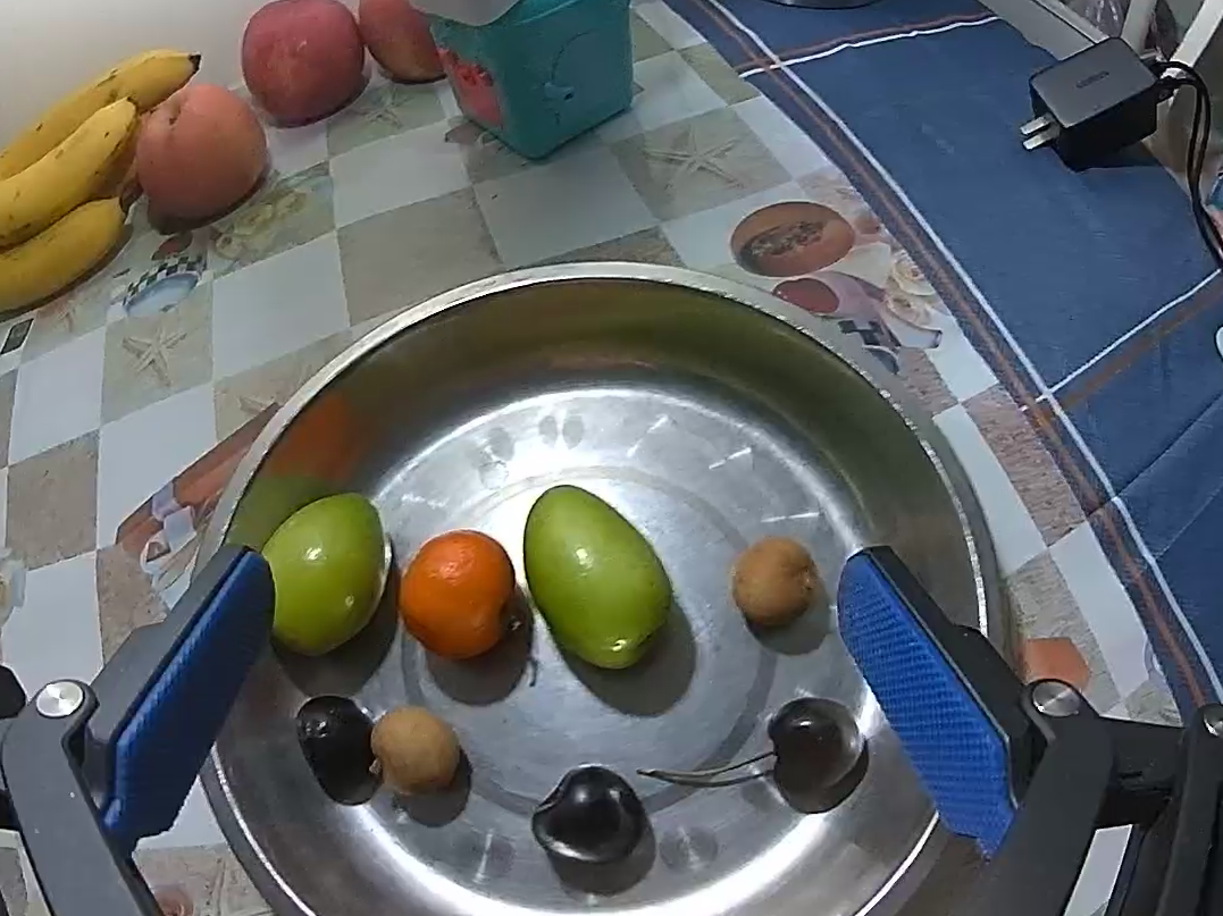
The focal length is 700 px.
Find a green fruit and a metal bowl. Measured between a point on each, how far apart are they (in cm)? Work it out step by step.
Green fruit: pixel (595, 577), depth ≈ 17.4 cm
Metal bowl: pixel (683, 397), depth ≈ 23.3 cm
Gap in the image plane ≈ 5.4 cm
Depth gap = 23.3 − 17.4 = 5.9 cm
Straight-line distance = √(gap in the image plane² + depth gap²) = √(5.4² + 5.9²) = 8.0 cm
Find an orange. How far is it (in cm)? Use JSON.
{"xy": [455, 587], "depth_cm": 17.8}
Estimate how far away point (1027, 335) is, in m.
0.227
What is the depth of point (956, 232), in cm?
26.0
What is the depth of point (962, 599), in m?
0.158
